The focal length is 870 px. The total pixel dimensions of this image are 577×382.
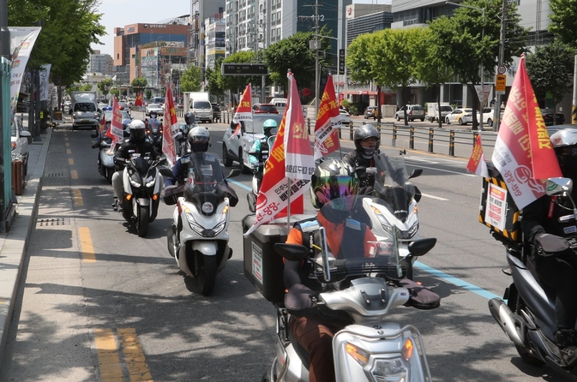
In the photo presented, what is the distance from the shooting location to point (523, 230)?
19.7ft

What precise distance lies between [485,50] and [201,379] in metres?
52.5

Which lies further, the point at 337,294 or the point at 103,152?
the point at 103,152

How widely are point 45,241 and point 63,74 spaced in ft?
142

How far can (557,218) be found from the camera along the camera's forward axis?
19.7ft

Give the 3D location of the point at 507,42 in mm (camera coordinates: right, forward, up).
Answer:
(13947, 55042, 9444)

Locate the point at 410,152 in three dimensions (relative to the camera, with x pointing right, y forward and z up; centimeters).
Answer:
(428, 3036, 134)

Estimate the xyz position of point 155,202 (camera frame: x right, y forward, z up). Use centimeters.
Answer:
(-204, 1337, -18)

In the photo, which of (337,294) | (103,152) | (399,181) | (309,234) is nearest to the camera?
(337,294)

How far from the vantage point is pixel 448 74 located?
60.0 m

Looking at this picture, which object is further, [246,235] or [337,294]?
[246,235]

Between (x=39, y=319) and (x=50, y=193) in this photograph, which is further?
(x=50, y=193)

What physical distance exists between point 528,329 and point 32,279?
6006 mm

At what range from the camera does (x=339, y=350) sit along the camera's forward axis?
13.4ft

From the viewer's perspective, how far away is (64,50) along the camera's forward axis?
1779 inches

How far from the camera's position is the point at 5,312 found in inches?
300

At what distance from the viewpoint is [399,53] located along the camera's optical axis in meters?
74.3

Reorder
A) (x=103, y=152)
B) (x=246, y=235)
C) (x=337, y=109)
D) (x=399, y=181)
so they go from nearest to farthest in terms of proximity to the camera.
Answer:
(x=246, y=235) < (x=399, y=181) < (x=337, y=109) < (x=103, y=152)

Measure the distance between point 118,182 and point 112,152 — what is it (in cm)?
594

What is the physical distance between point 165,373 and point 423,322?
2509mm

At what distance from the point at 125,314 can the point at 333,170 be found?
2.44 meters

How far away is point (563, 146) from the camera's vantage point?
6043 mm

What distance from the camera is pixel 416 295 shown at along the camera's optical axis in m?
4.25
